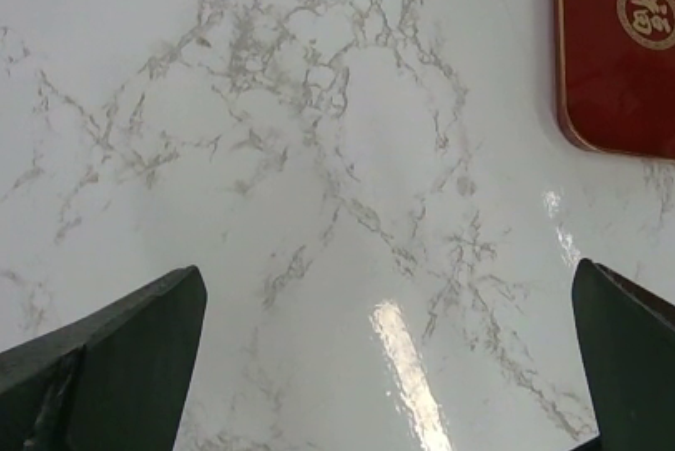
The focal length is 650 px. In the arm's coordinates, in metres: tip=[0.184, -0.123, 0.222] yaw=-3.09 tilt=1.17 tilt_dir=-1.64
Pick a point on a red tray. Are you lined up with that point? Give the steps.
Red tray: pixel (660, 72)
Spot straight below the gripper: (280, 339)
Offset right in the picture ≈ 0.261 m
Offset up in the picture ≈ 0.188 m
Picture right, in the arm's axes = (cos(yaw), sin(yaw)) = (cos(-3.09), sin(-3.09)) = (-0.999, -0.052)
Picture up, in the arm's axes = (-sin(yaw), cos(yaw)) = (0.052, -0.999)
Move = offset right × picture right + offset up × picture up = 0.261 × (-0.999, -0.052) + 0.188 × (0.052, -0.999) = (-0.251, -0.201) m
New position = tip + move = (0.184, -0.123) + (-0.251, -0.201) = (-0.067, -0.324) m
Distance to move = √((-0.251)² + (-0.201)²) = 0.322 m
Lined up (within 0.02 m)? 0.322 ≥ 0.02, so no
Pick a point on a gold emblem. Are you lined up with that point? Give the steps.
Gold emblem: pixel (650, 15)
Spot straight below the gripper: (280, 339)
Offset right in the picture ≈ 0.258 m
Offset up in the picture ≈ 0.232 m
Picture right, in the arm's axes = (cos(yaw), sin(yaw)) = (cos(-3.09), sin(-3.09)) = (-0.999, -0.052)
Picture up, in the arm's axes = (-sin(yaw), cos(yaw)) = (0.052, -0.999)
Move = offset right × picture right + offset up × picture up = 0.258 × (-0.999, -0.052) + 0.232 × (0.052, -0.999) = (-0.246, -0.245) m
New position = tip + move = (0.184, -0.123) + (-0.246, -0.245) = (-0.062, -0.368) m
Distance to move = √((-0.246)² + (-0.245)²) = 0.347 m
Lined up (within 0.02 m)? 0.347 ≥ 0.02, so no
